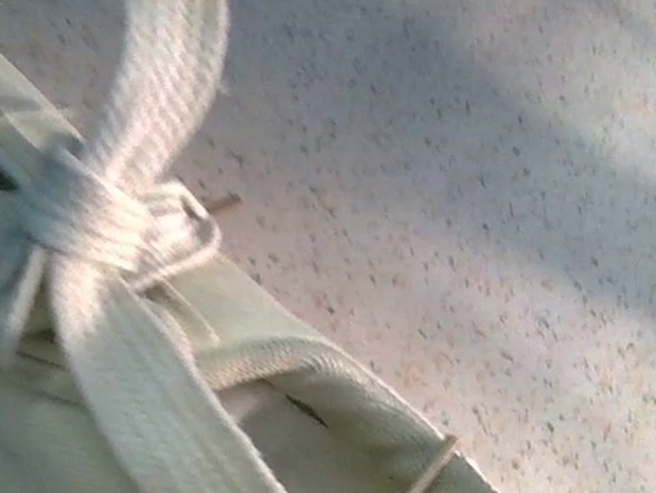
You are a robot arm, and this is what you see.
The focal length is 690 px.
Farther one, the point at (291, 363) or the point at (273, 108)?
The point at (273, 108) is further.

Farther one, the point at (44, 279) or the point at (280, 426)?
The point at (280, 426) is further.

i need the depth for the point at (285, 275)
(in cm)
About 22.5 cm from the camera.

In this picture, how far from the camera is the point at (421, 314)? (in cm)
The point at (421, 314) sits about 24.6 cm away.

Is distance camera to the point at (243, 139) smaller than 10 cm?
No

